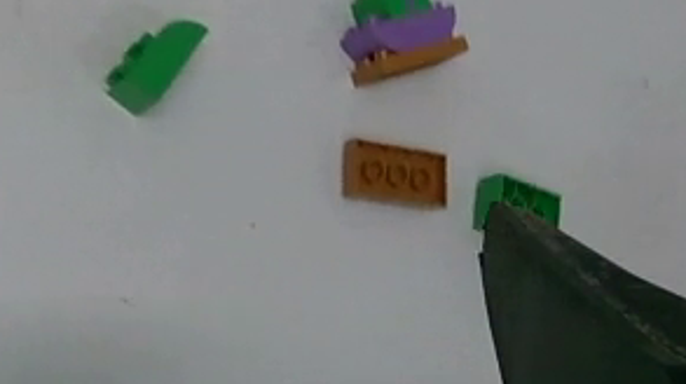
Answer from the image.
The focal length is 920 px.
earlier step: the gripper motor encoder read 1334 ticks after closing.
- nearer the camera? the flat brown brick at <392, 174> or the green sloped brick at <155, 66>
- The green sloped brick
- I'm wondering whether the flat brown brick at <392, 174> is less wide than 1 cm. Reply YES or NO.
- NO
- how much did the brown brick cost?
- i can't tell its price from a photo.
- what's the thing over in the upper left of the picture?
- a green toy brick with a curved side
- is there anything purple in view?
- yes, there's a purple piece in the stack at the top.
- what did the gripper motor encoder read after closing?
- 1334 ticks
